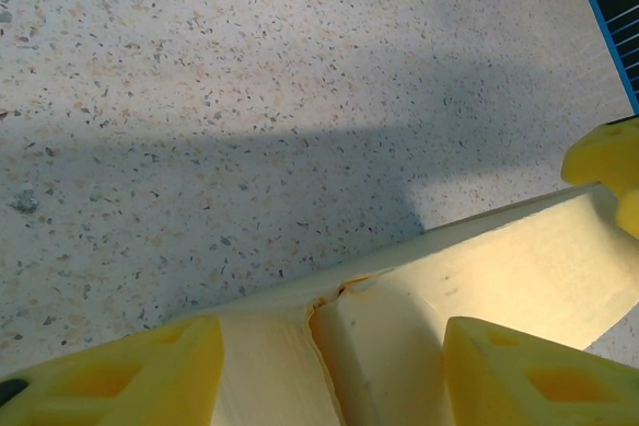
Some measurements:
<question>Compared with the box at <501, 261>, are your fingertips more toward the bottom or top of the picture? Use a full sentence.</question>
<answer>The fingertips are closer to the bottom edge than the box at <501, 261>.</answer>
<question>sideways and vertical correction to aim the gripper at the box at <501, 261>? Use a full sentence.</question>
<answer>The planar move that aligns the end effector with the box at <501, 261> is 4.6 cm right and 0.1 cm up.</answer>
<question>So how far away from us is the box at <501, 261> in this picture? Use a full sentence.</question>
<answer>The distance from the camera to the box at <501, 261> is 11.6 cm.</answer>
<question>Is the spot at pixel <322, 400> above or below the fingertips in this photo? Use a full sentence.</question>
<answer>In the photo, the spot at pixel <322, 400> is below the fingertips.</answer>
